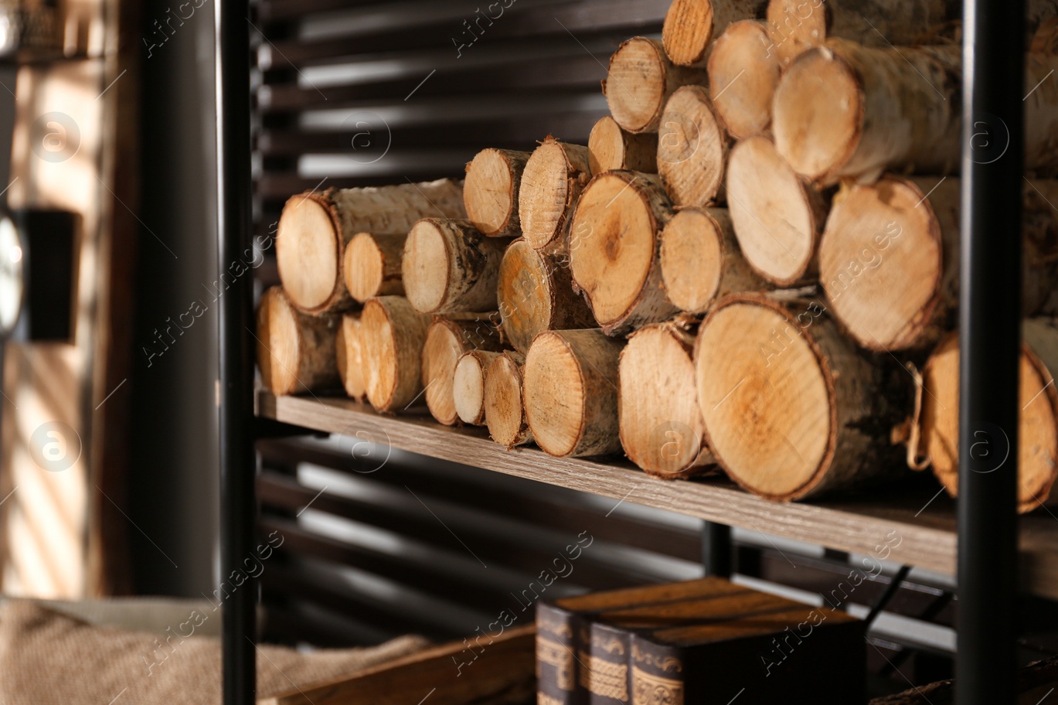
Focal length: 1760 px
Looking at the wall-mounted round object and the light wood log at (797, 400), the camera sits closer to the light wood log.
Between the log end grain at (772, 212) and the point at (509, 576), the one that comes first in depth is the log end grain at (772, 212).
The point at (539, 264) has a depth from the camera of 1001 millimetres.
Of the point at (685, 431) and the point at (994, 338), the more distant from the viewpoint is the point at (685, 431).
